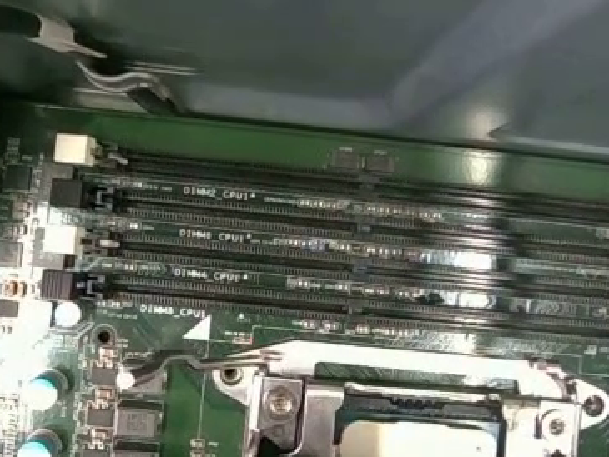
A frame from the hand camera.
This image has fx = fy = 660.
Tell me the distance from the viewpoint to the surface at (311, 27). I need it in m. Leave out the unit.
0.113
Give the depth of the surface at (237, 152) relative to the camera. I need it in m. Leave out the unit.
0.167
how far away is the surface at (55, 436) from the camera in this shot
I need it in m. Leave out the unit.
0.159
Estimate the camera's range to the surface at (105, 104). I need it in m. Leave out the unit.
0.162
